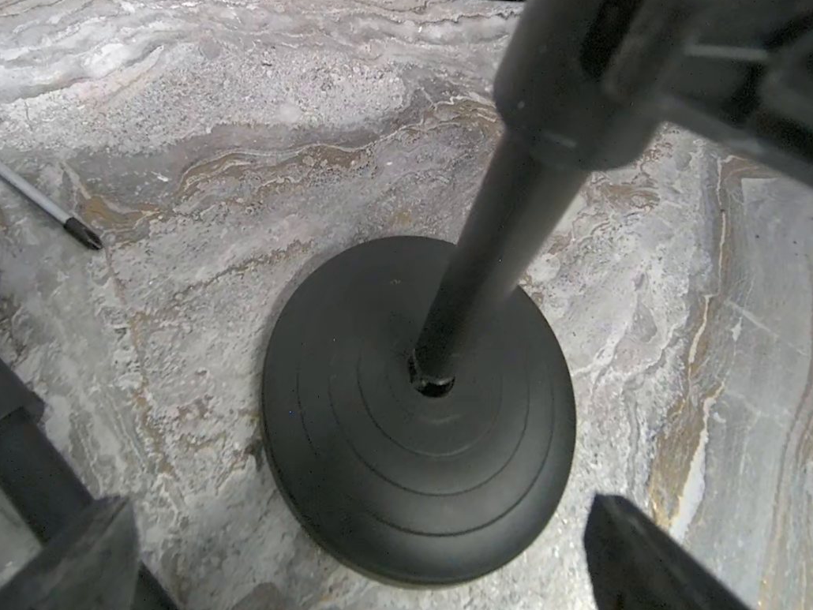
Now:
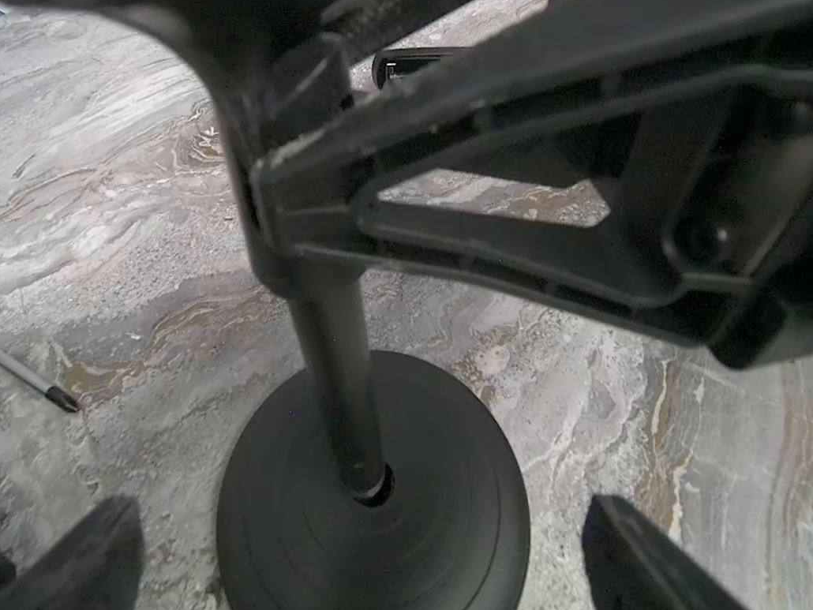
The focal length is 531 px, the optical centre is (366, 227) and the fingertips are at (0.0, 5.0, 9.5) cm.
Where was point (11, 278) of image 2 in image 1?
[12, 84]
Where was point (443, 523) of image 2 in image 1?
[501, 423]
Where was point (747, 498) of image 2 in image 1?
[767, 433]
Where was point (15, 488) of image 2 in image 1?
[32, 320]
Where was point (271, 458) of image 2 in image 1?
[326, 331]
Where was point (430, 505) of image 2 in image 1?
[490, 404]
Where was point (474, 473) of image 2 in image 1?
[533, 379]
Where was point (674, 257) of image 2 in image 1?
out of view
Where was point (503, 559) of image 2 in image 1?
[551, 468]
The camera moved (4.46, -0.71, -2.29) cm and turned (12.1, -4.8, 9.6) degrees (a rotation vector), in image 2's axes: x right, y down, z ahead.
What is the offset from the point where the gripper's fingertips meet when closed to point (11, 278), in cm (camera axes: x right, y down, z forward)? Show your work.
Same point in image 1: (12, 84)
Lens distortion: small
With the camera's turn undone = (12, 84) rotated by (-12.1, 4.8, -9.6) degrees = (71, 256)
Disparity in x = 71 - 11 = 60 px
Pixels from centre = 71 - 366 = -295 px
Depth = (focal length · move right - pixels from centre · move ahead) / disparity = (531 · 4.46 - (-295) · (-2.29)) / 60 = (2368.26 - 675.55) / 60 = 1692.71 / 60 = 28.2 cm
Right of the camera = (x - centre x) · depth / focal length = (11 - 366) · 28.2 / 531 = -18.9 cm
Down from the camera = (y - centre y) · depth / focal length = (278 - 227) · 28.2 / 531 = 2.7 cm
From the fingertips = (right, down, depth) - fingertips = (-18.9, 2.7, 28.2) - (0.0, 5.0, 9.5) = (-18.9, -2.3, 18.7) cm
Is that point where the fingertips would close? no
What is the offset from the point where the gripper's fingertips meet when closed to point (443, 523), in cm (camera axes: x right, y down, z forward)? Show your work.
Same point in image 1: (501, 423)
Lens distortion: small
With the camera's turn undone = (501, 423) rotated by (-12.1, 4.8, -9.6) degrees = (613, 537)
Disparity in x = 613 - 443 = 170 px
Pixels from centre = 613 - 366 = 247 px
Depth = (focal length · move right - pixels from centre · move ahead) / disparity = (531 · 4.46 - 247 · (-2.29)) / 170 = (2368.26 - (-565.63)) / 170 = 2933.89 / 170 = 17.3 cm
Right of the camera ≈ 2.5 cm
Down from the camera ≈ 9.1 cm
From the fingertips = (right, down, depth) - fingertips = (2.5, 9.1, 17.3) - (0.0, 5.0, 9.5) = (2.5, 4.1, 7.8) cm
Is that point where the fingertips would close? no
